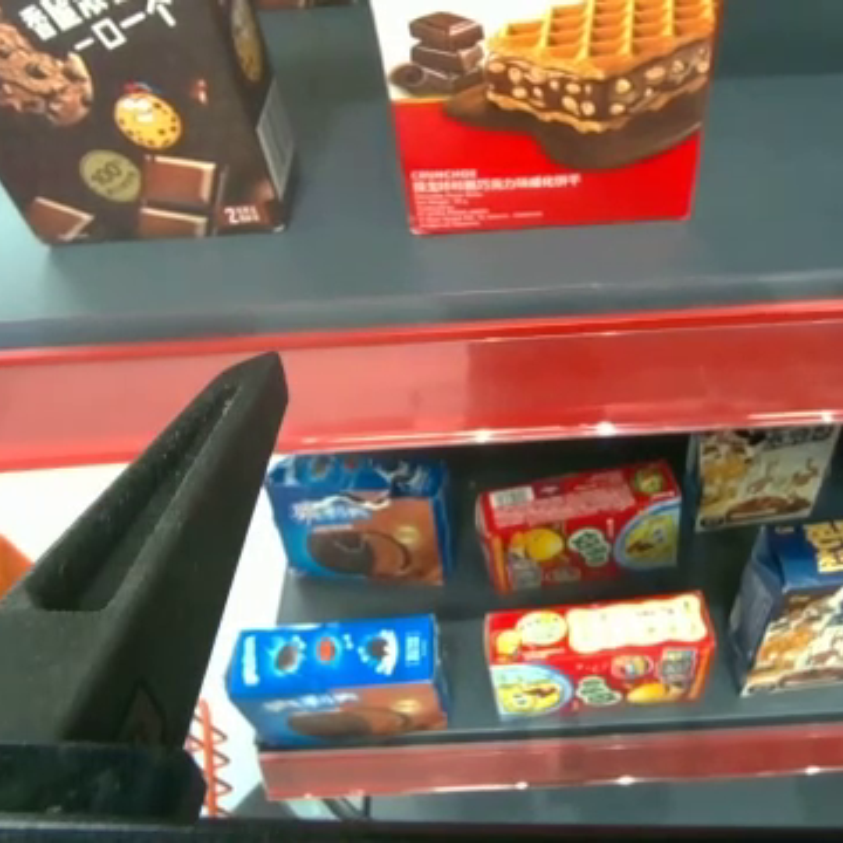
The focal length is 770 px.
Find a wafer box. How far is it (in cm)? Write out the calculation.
Pixel: (546, 90)
Opposite edges: (394, 117), (701, 117)
Size in the image = 701 − 394 = 307 px
Real size ≈ 9.7 cm
Depth = focal length × real size ÷ size in the image = 770 × 9.7 ÷ 307 = 24.3 cm
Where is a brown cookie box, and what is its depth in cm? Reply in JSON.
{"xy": [134, 141], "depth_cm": 23.4}
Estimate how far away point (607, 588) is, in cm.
58.9
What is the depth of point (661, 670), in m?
0.502
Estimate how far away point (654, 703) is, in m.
0.531
